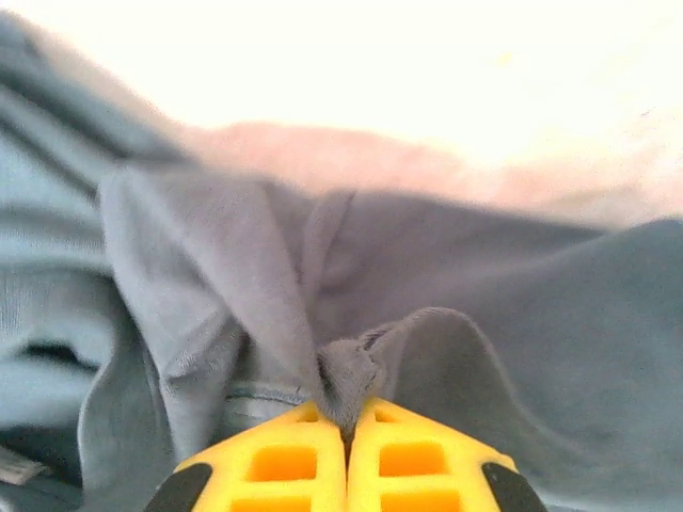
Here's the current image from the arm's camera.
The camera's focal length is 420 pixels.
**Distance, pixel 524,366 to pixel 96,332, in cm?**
14.6

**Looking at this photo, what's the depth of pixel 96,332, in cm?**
14.3

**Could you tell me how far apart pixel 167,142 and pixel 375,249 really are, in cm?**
9.5

